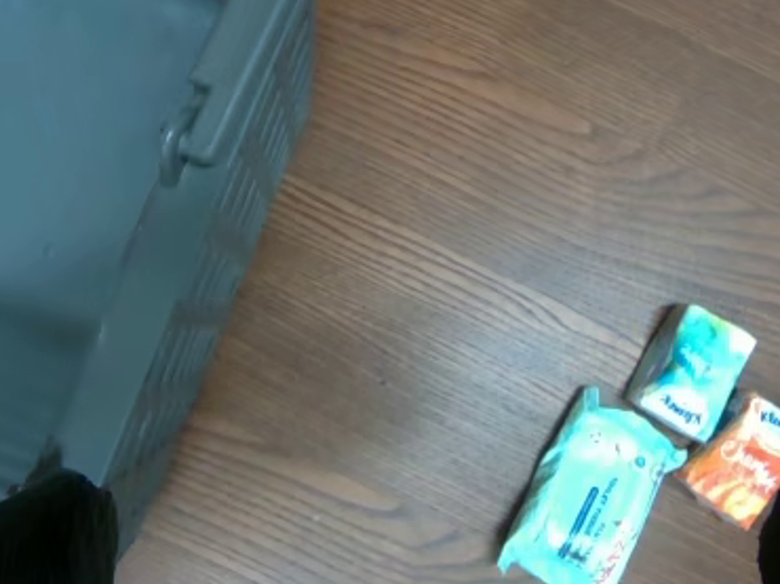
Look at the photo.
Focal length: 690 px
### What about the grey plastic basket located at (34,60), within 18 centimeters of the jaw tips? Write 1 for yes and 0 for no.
0

